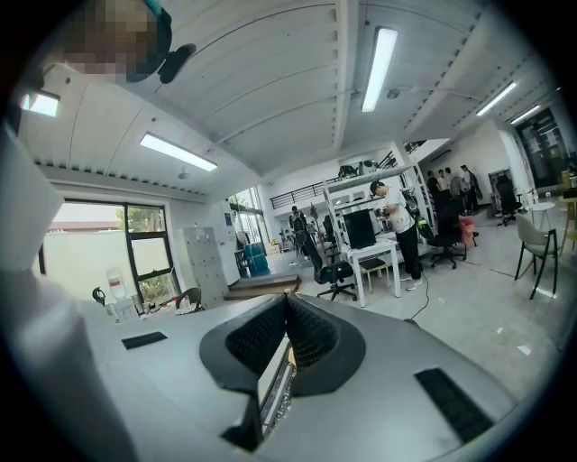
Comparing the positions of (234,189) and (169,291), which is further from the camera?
(234,189)

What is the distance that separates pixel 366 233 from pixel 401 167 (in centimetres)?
161.7

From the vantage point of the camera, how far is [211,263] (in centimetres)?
255.2

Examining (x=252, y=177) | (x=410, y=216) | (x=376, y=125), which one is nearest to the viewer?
(x=410, y=216)

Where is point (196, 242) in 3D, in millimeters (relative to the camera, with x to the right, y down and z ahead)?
(-1789, 256, 2307)

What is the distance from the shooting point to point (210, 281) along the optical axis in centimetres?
238.7

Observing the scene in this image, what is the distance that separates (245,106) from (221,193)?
222.9cm

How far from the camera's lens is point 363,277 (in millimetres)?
2086

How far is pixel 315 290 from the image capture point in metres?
2.228

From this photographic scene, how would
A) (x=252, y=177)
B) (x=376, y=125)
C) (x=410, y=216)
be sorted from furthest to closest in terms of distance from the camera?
(x=252, y=177) → (x=376, y=125) → (x=410, y=216)

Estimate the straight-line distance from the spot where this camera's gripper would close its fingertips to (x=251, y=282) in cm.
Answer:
311.2

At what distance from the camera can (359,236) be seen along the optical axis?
1.537m

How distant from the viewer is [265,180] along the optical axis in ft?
9.753

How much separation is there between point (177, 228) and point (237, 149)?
190.0 cm

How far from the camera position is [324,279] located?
176.3 centimetres

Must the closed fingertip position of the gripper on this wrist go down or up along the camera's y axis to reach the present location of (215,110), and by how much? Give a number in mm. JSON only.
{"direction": "up", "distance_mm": 1421}

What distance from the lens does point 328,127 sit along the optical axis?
1.925 metres

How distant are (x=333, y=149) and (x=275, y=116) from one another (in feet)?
4.793

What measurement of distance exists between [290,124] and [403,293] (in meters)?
2.781

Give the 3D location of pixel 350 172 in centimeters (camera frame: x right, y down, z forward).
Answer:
(110.5, -102.1, 225.6)

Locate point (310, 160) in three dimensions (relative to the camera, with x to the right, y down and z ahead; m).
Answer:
(0.440, -1.435, 2.648)

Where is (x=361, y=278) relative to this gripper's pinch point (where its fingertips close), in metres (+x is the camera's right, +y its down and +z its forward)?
(0.852, 0.532, 1.344)

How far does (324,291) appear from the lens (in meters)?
1.922

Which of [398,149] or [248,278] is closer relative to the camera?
[398,149]

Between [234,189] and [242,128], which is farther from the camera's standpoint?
[234,189]

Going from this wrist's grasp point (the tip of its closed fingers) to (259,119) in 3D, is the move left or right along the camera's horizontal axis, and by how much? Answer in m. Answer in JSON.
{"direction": "left", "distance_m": 0.391}

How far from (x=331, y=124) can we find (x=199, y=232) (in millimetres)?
3110
